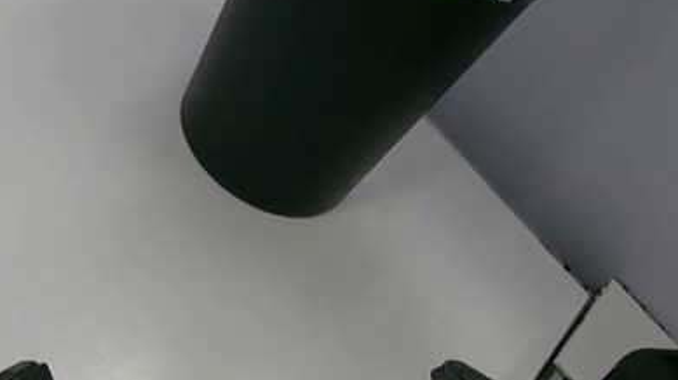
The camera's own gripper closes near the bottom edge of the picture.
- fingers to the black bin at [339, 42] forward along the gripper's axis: 329mm.
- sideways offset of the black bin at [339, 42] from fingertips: 54mm to the right.
